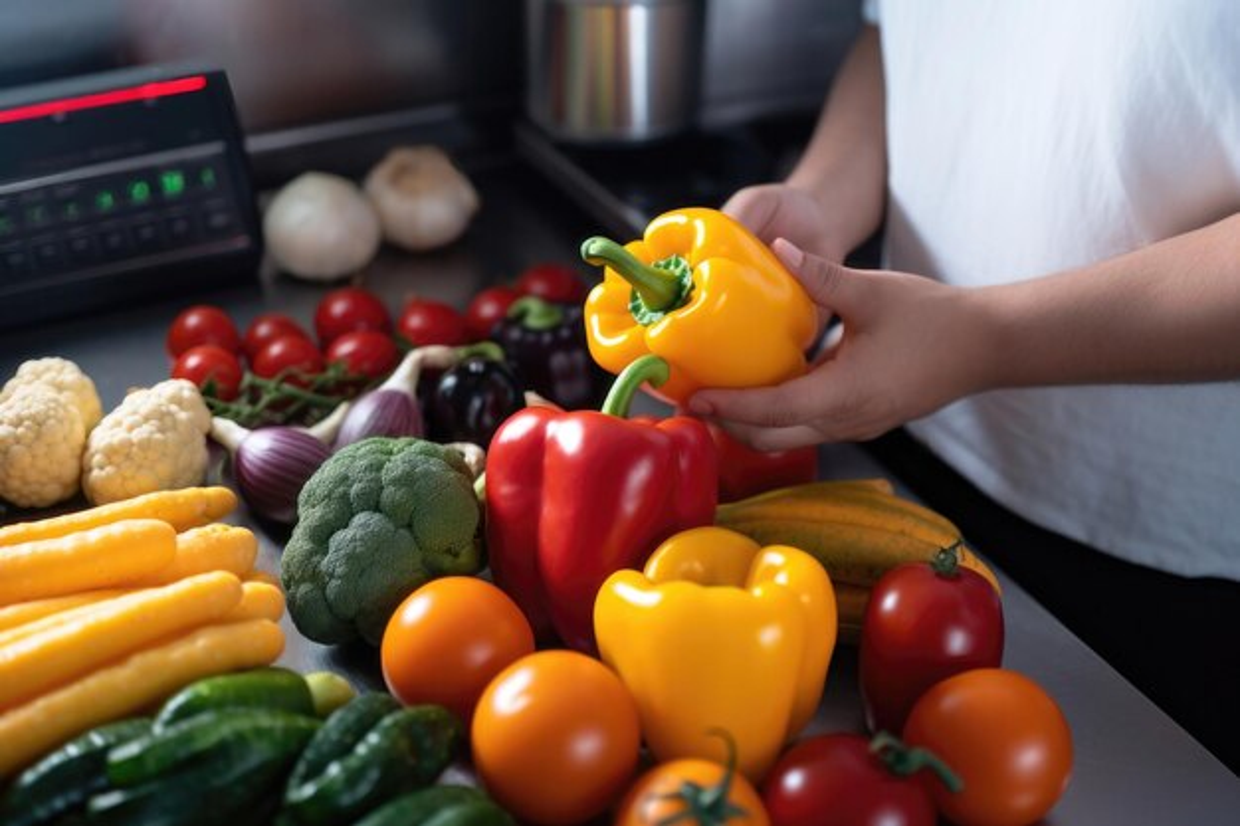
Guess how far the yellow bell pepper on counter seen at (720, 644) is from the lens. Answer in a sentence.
The distance from the camera to the yellow bell pepper on counter seen at (720, 644) comes out to 72.3 cm.

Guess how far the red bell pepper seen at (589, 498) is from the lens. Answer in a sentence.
The distance from the camera to the red bell pepper seen at (589, 498) comes out to 78.5 cm.

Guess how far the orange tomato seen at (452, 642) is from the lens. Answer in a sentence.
The distance from the camera to the orange tomato seen at (452, 642) comes out to 74.9 cm.

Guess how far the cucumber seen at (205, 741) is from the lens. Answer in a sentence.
The distance from the camera to the cucumber seen at (205, 741) comes out to 68.5 cm.

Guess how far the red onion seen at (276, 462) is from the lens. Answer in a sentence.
The distance from the camera to the red onion seen at (276, 462) comes out to 87.1 cm.

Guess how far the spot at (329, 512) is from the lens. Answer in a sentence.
The distance from the camera to the spot at (329, 512) comes out to 79.9 cm.

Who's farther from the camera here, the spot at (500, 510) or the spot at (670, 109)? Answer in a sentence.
Between the spot at (500, 510) and the spot at (670, 109), the object deeper in the scene is the spot at (670, 109).

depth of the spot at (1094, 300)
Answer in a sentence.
The distance between the lens and the spot at (1094, 300) is 82.0 cm.

